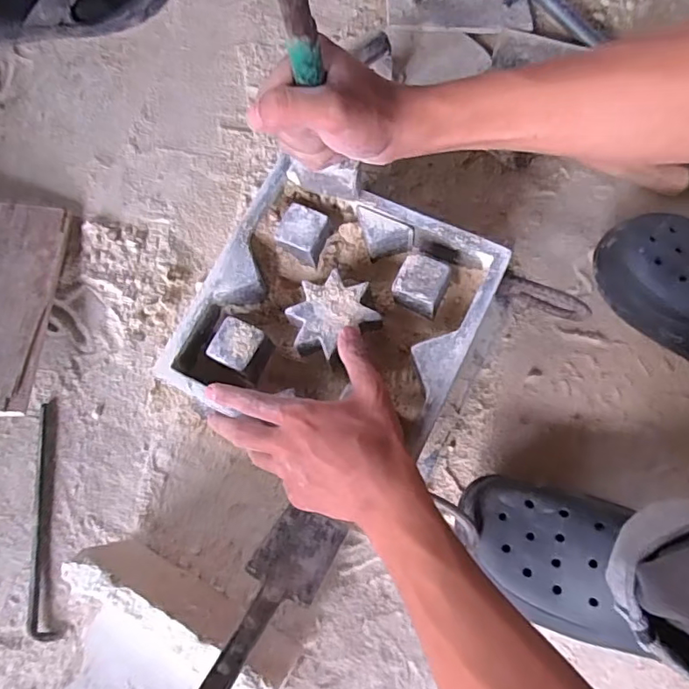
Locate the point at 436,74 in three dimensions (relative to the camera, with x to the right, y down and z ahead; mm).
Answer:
(115, -336, 668)

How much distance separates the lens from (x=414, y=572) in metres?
0.304

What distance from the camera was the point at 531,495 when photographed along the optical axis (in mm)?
452

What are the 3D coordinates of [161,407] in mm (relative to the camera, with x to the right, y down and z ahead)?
(-196, 67, 575)

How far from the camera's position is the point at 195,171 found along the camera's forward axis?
0.650 meters

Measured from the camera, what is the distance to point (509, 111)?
1.099 feet

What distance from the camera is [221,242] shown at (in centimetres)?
62.4

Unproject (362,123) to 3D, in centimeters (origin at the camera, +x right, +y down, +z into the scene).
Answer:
(1.1, -13.2, 32.0)

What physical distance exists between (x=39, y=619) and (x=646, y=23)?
986 mm

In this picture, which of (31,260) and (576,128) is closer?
(576,128)

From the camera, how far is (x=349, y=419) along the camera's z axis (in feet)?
1.273

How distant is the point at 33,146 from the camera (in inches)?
26.66

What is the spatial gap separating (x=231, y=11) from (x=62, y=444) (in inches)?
22.98

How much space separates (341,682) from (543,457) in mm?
280

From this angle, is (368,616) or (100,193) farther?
(100,193)

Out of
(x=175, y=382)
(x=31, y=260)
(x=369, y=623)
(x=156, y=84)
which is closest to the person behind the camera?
(x=175, y=382)

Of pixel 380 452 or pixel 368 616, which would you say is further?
pixel 368 616

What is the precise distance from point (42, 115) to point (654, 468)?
81.8 cm

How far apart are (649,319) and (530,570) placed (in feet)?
0.883

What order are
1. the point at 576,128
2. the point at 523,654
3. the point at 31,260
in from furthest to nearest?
the point at 31,260 → the point at 576,128 → the point at 523,654

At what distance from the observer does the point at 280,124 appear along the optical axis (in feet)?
1.040

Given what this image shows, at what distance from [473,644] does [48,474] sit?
0.482 m

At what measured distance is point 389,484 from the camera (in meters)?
0.355
